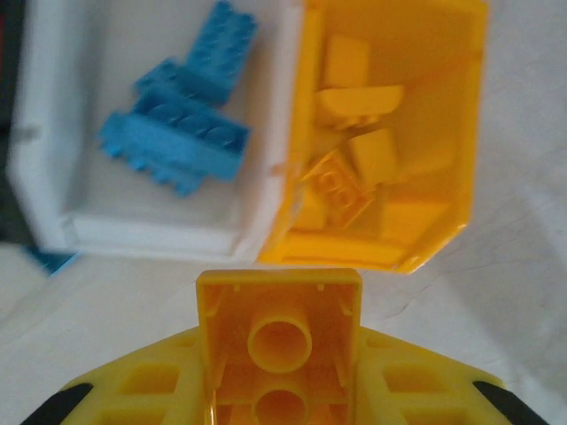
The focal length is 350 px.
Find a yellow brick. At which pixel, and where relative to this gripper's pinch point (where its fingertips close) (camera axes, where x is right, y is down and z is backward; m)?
[279, 309], offset (-0.001, -0.016, 0.021)

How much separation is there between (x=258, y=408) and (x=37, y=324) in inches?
8.19

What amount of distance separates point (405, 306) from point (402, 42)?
20.9cm

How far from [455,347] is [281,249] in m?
0.208

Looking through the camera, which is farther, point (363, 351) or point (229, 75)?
point (229, 75)

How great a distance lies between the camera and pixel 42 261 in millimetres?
199

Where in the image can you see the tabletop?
[496,292]

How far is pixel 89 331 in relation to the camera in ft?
0.747

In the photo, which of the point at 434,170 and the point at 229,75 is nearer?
the point at 229,75

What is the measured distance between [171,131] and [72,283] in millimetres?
125

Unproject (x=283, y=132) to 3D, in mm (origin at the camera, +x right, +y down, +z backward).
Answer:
(2, -42, -179)

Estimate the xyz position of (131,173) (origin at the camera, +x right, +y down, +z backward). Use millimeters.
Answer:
(-97, -26, -230)

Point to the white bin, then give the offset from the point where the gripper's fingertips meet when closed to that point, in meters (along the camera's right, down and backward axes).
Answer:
[53,134], offset (-0.104, -0.072, -0.065)

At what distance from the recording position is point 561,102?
336 millimetres

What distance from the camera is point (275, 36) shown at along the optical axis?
18.6 centimetres

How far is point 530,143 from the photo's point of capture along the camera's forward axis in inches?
12.87

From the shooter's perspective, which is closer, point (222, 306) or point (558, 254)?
point (222, 306)

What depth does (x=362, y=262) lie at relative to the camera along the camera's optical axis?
9.35 inches

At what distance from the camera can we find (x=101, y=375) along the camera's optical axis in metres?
0.065

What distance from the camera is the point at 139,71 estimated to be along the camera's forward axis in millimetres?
229
